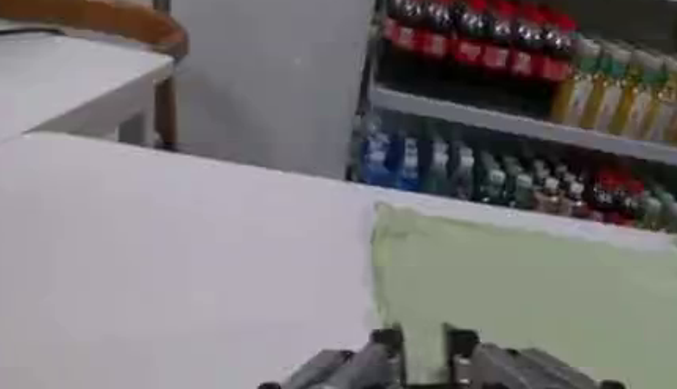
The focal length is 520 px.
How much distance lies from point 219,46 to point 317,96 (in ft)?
1.137

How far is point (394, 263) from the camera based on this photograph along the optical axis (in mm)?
369

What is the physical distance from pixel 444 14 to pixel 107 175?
904mm

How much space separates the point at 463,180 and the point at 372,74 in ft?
1.196

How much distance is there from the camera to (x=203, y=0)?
1683 mm

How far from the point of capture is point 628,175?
4.230 ft

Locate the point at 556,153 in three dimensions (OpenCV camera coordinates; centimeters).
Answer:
(62.5, -11.8, 143.5)

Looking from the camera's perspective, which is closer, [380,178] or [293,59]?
[380,178]

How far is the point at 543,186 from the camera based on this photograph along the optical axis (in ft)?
4.138

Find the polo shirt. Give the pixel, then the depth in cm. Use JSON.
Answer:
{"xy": [644, 340], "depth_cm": 32.5}

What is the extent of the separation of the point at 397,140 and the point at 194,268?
3.514 feet

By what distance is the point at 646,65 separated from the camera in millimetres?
1145

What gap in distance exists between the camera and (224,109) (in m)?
1.821

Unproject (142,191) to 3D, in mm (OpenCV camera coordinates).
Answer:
(-148, -2, 414)

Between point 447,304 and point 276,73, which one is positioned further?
point 276,73

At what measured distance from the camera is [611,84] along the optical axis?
1.161m

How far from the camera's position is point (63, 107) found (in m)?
0.556

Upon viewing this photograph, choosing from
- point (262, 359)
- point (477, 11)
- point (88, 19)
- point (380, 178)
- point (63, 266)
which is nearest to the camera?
point (262, 359)
